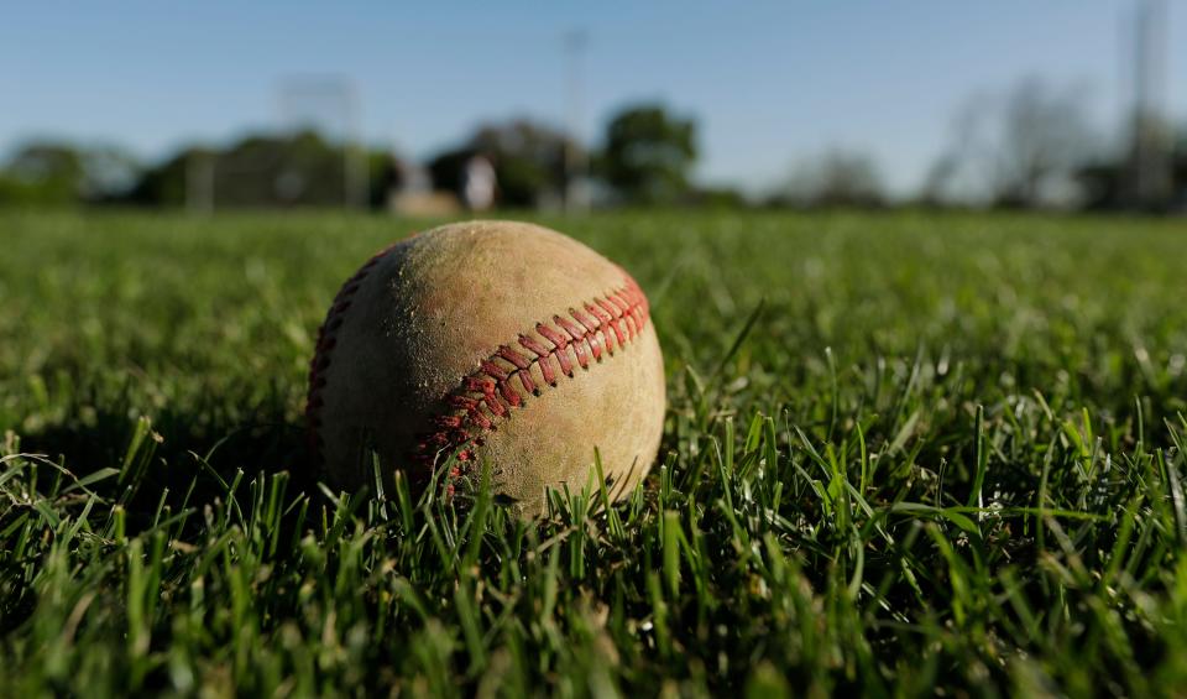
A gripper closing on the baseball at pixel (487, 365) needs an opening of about 74 millimetres.
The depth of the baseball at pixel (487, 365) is 236 millimetres.
